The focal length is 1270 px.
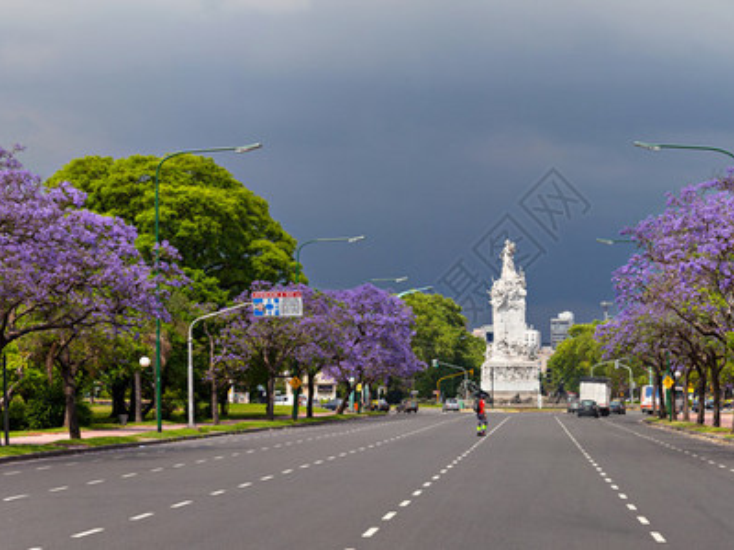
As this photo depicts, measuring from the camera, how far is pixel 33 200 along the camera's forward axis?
34992mm

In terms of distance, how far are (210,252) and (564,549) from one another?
57.8 metres

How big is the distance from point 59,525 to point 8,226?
19063 millimetres

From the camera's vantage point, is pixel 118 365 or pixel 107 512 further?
pixel 118 365

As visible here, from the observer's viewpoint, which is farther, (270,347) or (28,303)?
(270,347)

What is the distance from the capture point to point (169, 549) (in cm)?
1393

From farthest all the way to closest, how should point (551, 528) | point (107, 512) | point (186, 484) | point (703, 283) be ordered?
point (703, 283) > point (186, 484) > point (107, 512) > point (551, 528)

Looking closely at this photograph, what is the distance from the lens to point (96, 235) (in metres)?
37.6

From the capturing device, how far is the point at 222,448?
4274cm

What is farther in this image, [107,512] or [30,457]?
[30,457]

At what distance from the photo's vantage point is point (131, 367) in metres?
61.5

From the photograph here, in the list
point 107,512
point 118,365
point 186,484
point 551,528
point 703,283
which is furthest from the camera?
point 118,365

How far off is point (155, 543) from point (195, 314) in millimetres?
50341

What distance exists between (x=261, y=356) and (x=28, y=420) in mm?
15842

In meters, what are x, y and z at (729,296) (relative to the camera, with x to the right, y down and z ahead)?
(12.31, 0.72, 42.33)

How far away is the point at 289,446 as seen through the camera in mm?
43454

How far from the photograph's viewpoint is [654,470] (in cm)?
2861

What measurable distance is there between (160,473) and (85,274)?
10479 millimetres

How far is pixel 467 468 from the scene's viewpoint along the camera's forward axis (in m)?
29.5

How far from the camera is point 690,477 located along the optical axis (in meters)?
25.9

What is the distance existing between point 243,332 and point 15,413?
41.9 ft

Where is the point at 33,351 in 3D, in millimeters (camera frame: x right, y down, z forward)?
(-11958, 2749, 47169)

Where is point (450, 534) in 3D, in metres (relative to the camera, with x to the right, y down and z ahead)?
(1.00, 3.11, 15.18)
